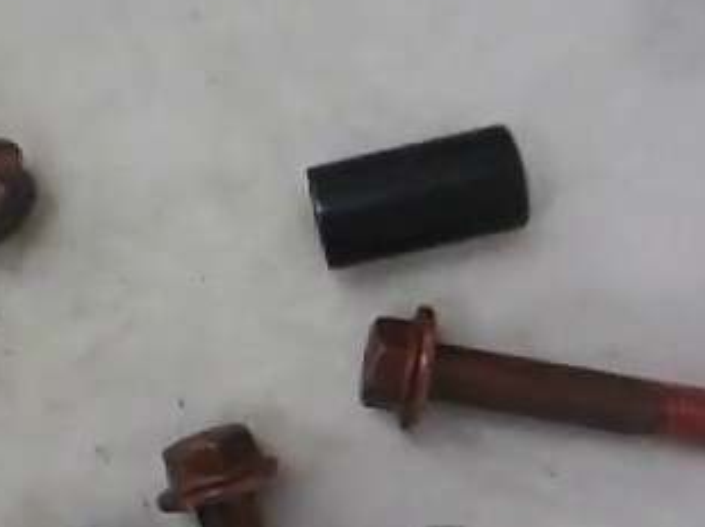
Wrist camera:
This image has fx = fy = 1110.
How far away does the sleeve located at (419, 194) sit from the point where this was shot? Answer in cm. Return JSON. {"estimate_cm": 18.9}
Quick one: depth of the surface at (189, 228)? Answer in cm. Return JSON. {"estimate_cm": 20.4}
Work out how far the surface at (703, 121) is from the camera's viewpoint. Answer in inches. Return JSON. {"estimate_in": 8.2}
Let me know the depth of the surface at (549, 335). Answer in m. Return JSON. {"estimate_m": 0.203}
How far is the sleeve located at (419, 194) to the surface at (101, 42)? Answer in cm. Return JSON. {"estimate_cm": 6.8}
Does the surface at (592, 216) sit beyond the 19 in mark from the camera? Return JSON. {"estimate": false}
